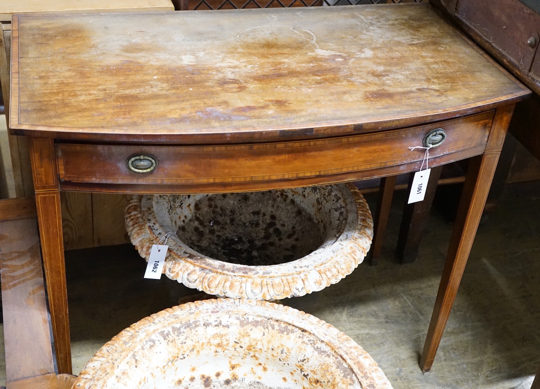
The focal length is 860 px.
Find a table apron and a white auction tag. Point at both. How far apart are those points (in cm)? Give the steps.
Table apron: at (265, 159), depth ~ 150.5 cm
White auction tag: at (419, 186), depth ~ 166.6 cm
Gap in the image plane ~ 29.9 cm
Depth gap = 166.6 - 150.5 = 16.1 cm
Distance = sqrt(gap in the image plane**2 + depth gap**2) = sqrt(29.9**2 + 16.1**2) = 34.0 cm
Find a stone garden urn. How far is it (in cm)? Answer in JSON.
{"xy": [255, 237], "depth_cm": 192.2}
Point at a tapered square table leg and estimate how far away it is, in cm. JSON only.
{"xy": [465, 231], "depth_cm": 179.2}
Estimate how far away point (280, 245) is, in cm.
190.6
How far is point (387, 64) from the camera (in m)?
1.665
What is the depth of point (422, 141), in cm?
157.9
